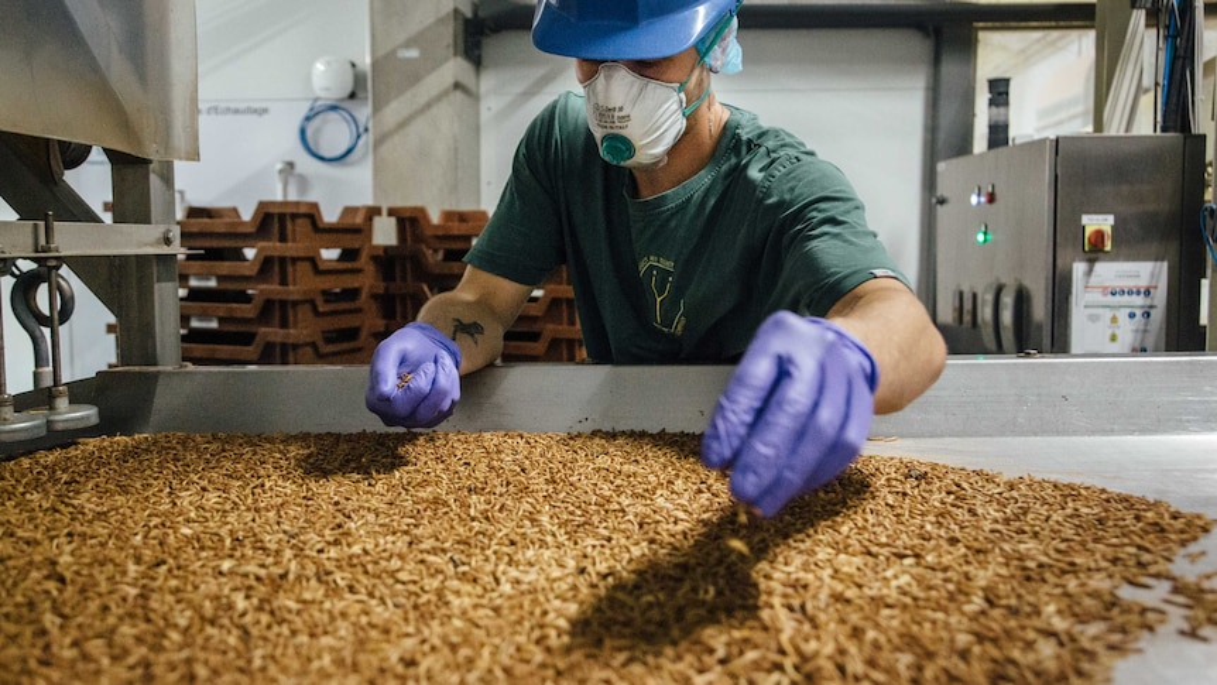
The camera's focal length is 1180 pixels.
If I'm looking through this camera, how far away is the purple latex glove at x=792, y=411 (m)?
0.94 m

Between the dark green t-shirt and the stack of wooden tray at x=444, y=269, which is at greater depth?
The stack of wooden tray

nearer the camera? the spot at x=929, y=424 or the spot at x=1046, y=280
The spot at x=929, y=424

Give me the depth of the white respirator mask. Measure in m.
1.32 m

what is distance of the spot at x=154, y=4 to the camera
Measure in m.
1.31 m

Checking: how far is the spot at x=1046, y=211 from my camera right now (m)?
2.19 m

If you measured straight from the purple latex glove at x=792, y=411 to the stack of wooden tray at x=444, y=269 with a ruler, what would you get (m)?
1.88 m

